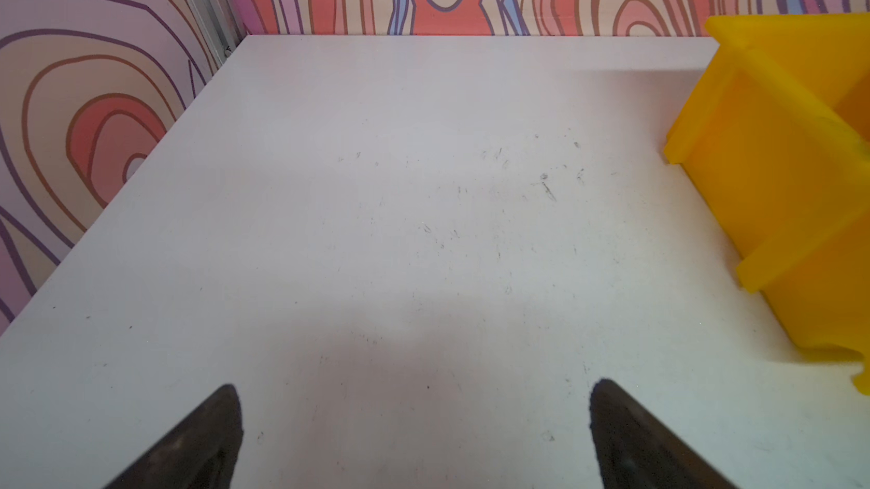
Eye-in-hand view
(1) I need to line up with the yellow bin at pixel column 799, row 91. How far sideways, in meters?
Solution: That's 0.173 m to the right.
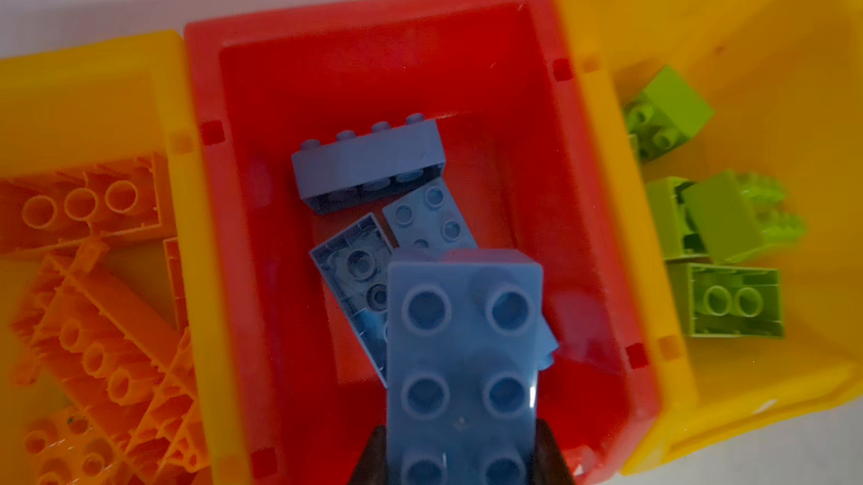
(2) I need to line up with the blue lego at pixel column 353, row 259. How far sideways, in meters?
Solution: That's 0.038 m to the left.
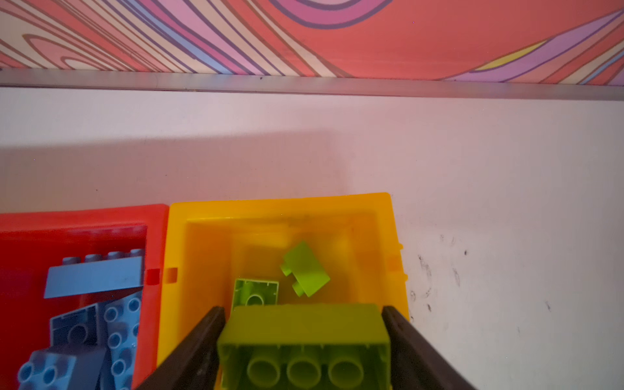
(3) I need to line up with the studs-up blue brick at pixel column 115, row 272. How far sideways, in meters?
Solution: That's 0.127 m to the left.
